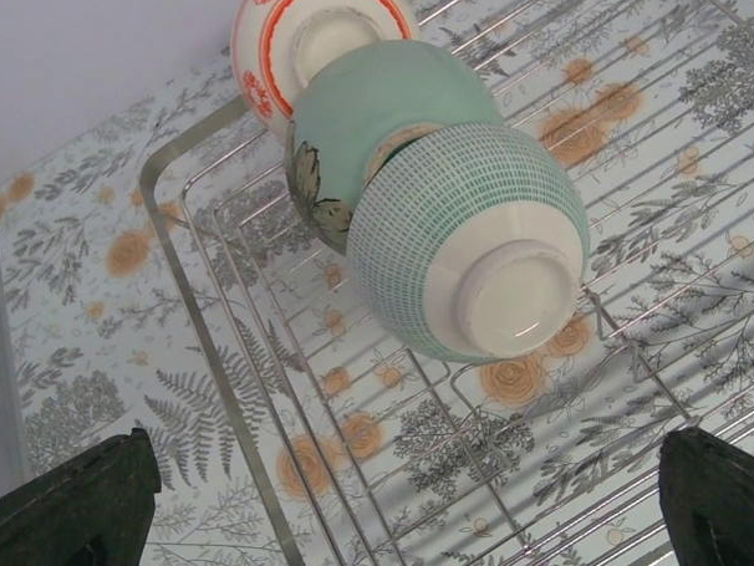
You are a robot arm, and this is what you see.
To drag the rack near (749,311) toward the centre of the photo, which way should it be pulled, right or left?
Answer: left
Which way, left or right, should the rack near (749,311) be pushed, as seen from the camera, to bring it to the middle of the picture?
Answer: left
